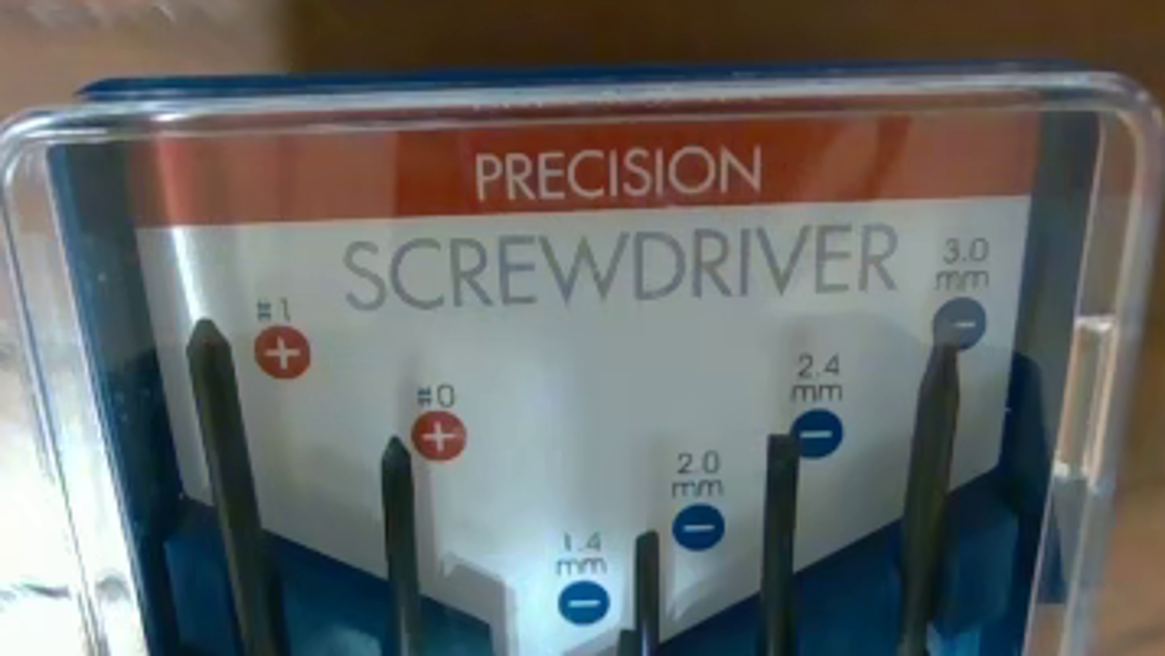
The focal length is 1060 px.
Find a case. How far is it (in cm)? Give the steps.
Location: (569, 275)
Opposite edges: (76, 558), (1104, 540)
Apparent size = sqrt((1104 - 76)^2 + (558 - 540)^2) = 1028 px
True size ≈ 7.2 cm
Distance = focal length * true size / apparent size = 1060 * 7.2 / 1028 = 7.4 cm
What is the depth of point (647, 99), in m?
0.065
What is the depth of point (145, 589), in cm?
7.4
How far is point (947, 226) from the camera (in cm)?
6.8
